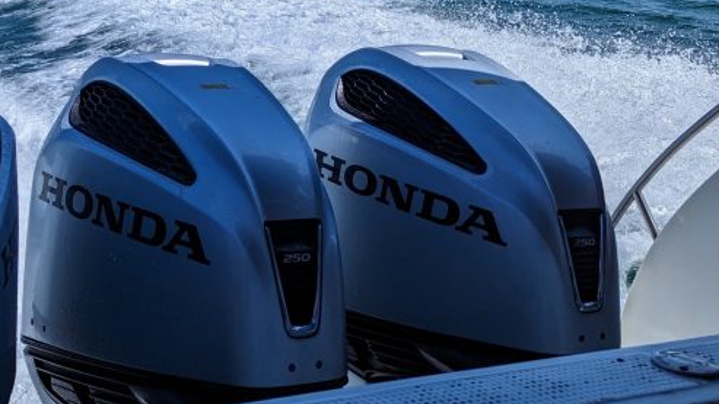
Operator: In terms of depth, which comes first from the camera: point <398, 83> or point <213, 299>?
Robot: point <213, 299>
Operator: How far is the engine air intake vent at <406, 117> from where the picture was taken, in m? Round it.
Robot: Depth: 3.0 m.
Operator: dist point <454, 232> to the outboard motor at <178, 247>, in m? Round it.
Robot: Roughly 0.6 m.
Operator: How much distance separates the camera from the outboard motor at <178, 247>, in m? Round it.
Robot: I'd estimate 2.7 m.
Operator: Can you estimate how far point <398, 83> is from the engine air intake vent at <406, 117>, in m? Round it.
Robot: ~0.1 m
